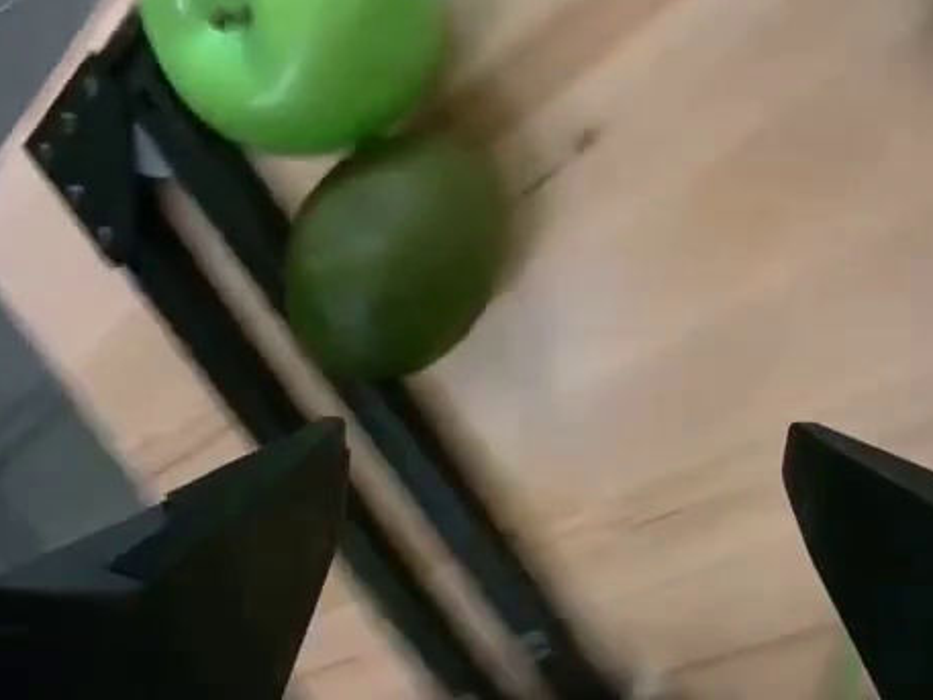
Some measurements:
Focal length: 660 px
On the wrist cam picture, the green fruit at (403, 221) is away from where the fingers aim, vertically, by 19 millimetres up.
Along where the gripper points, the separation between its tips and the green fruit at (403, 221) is 108 millimetres.
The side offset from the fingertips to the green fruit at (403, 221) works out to 47 millimetres left.
